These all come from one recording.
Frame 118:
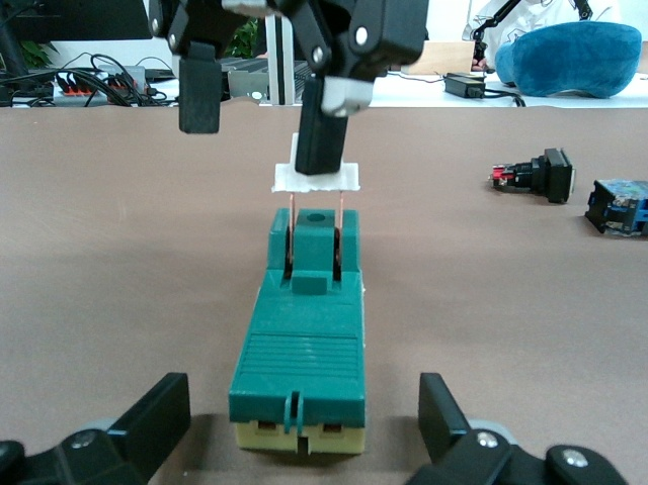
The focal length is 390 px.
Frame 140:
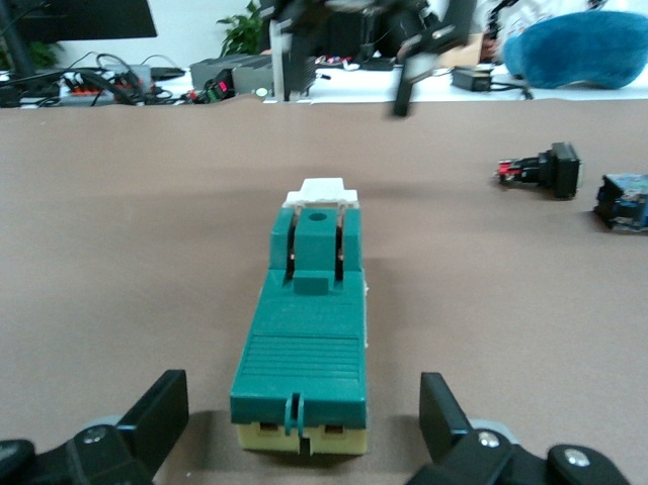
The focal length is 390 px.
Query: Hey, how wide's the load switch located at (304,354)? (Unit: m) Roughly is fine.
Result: 0.04
